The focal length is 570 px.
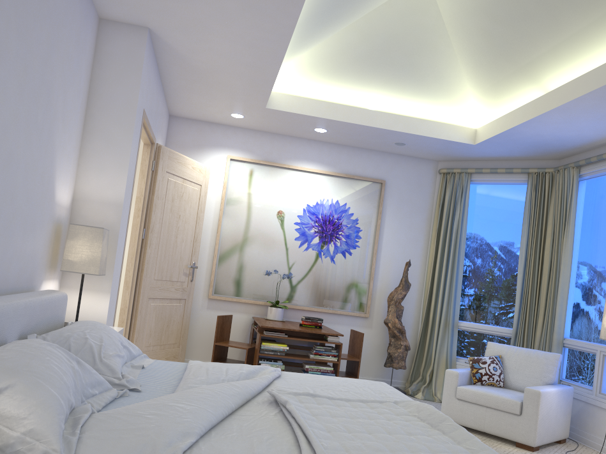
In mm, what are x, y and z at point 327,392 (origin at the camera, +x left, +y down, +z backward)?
(-116, 773, -2608)

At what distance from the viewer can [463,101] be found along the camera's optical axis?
5.28m

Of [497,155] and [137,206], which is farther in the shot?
[497,155]

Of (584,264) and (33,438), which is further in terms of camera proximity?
(584,264)

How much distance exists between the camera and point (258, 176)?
5831 millimetres

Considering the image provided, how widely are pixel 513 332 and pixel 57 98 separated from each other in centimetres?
445

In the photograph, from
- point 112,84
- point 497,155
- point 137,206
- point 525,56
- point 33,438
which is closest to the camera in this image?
point 33,438

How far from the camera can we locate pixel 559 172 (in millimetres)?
5325

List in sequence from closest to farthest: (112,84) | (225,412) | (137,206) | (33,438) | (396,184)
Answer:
(33,438)
(225,412)
(112,84)
(137,206)
(396,184)

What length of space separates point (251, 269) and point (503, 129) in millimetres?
2709

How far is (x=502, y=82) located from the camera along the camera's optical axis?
15.6ft

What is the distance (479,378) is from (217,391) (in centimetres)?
315

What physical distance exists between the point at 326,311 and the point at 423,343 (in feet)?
3.61

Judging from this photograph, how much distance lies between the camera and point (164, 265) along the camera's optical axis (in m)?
5.01

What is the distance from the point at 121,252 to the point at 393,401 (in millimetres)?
2143

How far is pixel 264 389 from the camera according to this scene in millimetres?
2552

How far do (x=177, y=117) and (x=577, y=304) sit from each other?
13.7 ft

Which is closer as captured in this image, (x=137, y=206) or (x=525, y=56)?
(x=525, y=56)

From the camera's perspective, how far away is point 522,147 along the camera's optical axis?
524cm

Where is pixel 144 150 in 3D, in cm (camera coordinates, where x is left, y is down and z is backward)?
(132, -64, -475)

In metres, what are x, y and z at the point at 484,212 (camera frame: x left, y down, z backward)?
(-1.89, -0.14, -5.90)

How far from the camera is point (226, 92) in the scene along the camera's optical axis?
4779 mm

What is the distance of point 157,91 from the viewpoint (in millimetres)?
4525
